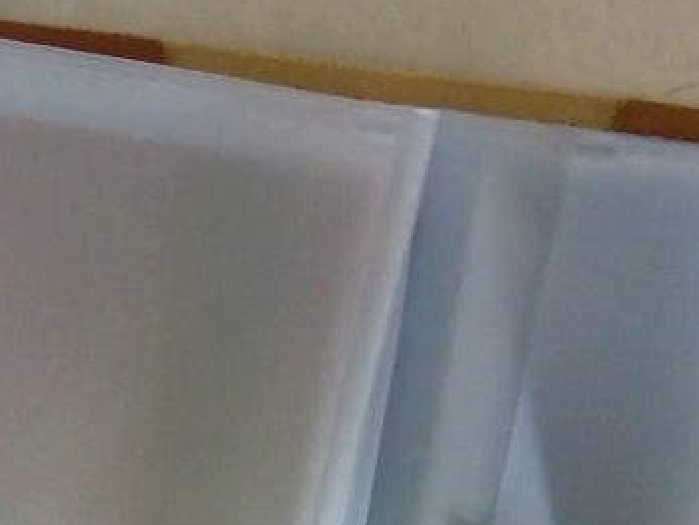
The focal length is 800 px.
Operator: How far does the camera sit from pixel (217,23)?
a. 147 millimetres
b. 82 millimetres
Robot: b
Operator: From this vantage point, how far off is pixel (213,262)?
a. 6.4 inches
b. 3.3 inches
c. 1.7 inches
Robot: b
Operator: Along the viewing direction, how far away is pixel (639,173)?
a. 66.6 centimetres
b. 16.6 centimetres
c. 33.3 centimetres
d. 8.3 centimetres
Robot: d
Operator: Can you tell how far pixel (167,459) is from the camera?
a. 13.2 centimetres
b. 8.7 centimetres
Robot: b
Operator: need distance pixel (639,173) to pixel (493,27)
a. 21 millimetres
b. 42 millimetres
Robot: a
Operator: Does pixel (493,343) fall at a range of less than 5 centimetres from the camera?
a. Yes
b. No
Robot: b
